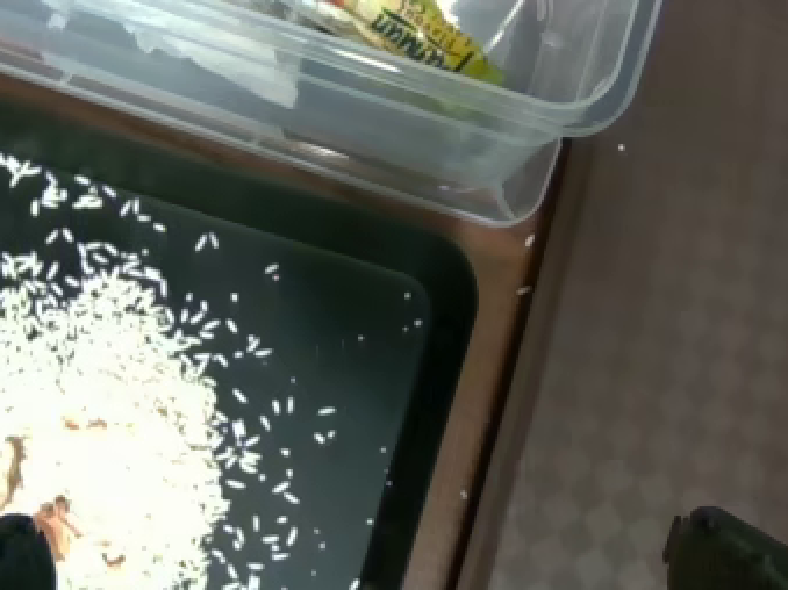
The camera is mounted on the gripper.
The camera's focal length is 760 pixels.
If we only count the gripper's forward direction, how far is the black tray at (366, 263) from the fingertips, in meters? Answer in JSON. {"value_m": 0.211}
